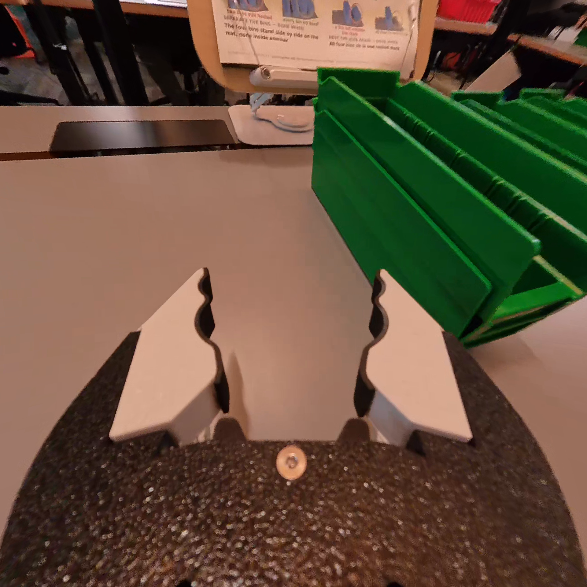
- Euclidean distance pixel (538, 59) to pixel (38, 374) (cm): 392.6
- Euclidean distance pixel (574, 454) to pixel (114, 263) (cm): 41.8
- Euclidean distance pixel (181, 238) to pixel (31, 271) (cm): 13.1
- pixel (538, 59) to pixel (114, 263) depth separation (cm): 204.3
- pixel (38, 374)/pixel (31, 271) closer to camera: pixel (38, 374)
